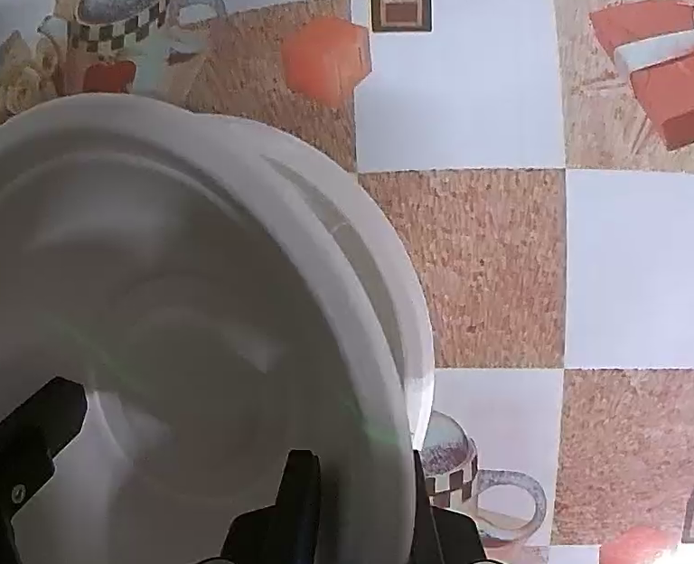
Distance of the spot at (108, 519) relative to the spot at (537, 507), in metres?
0.137 m

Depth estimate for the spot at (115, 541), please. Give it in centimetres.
13.5 cm

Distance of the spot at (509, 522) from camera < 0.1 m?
No

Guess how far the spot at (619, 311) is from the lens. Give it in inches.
6.2 in

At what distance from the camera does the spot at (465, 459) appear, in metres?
0.174 m

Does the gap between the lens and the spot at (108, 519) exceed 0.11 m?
Yes

